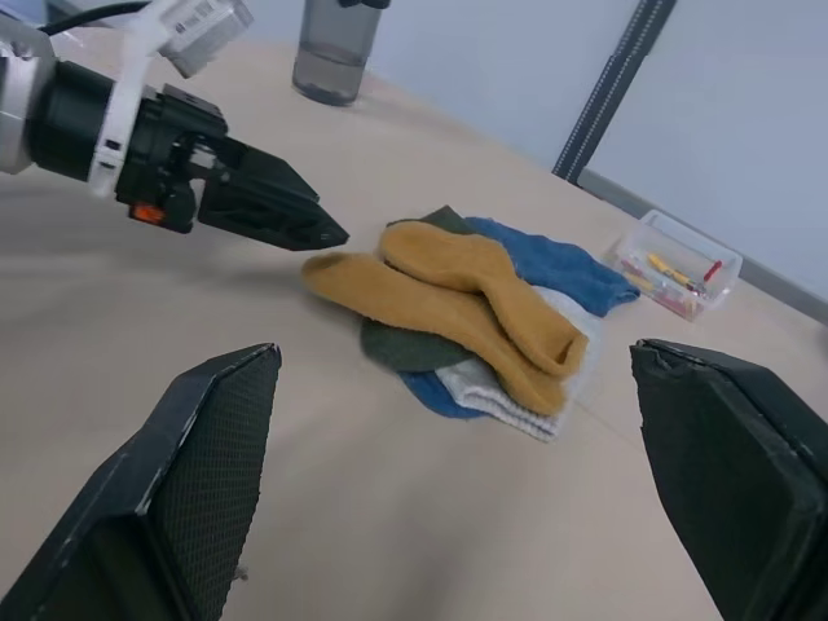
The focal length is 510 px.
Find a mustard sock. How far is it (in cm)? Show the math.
Position in the image: (355, 281)
Edges: (325, 255), (558, 382)
Apparent span = √((558 − 325)² + (382 − 255)²) = 265 px
Physical span ≈ 15.6 cm
Distance from the camera = focal length × physical span ÷ apparent span = 510 × 15.6 ÷ 265 = 30.0 cm
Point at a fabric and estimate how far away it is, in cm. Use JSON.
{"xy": [556, 265], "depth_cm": 42.8}
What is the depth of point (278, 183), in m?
0.259
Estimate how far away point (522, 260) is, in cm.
42.1
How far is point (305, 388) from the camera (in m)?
0.258
